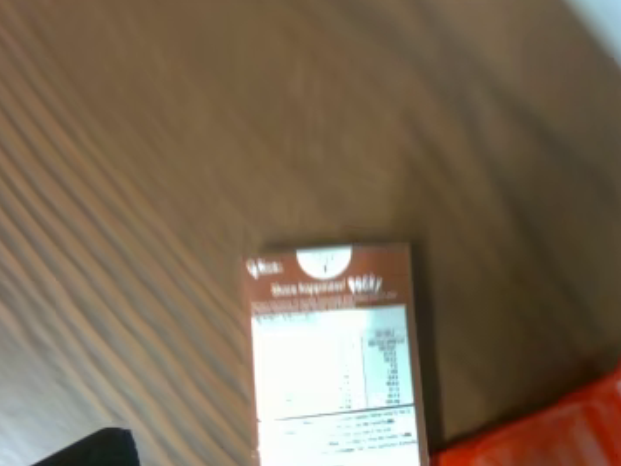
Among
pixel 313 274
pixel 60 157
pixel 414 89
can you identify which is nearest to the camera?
pixel 313 274

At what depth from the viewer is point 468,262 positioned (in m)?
0.297

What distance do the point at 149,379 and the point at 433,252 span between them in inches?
5.99

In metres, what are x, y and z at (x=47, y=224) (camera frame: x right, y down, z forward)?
(-0.118, -0.003, 0.279)

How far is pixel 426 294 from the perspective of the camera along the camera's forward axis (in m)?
0.291

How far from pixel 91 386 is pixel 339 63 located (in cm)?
20.0

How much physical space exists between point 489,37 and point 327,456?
246 millimetres

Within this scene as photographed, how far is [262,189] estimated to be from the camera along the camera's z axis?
0.293 m

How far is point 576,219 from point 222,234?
19.6cm

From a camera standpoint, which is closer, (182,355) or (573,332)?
(182,355)

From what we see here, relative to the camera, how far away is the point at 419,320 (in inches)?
11.34

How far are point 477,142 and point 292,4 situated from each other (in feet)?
0.408

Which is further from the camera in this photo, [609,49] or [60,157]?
[609,49]

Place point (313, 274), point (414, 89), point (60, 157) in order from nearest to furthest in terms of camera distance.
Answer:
point (313, 274)
point (60, 157)
point (414, 89)

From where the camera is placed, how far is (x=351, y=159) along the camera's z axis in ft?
0.986

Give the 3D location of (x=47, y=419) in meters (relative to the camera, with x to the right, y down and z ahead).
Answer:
(-0.114, 0.082, 0.264)

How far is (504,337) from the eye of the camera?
0.955 ft

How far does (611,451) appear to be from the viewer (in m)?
0.254

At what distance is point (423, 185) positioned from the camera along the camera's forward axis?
0.991ft

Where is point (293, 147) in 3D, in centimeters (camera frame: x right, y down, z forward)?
(-0.7, -4.4, 29.8)

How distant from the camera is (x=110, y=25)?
299mm

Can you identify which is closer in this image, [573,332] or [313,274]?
[313,274]

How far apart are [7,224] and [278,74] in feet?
0.477
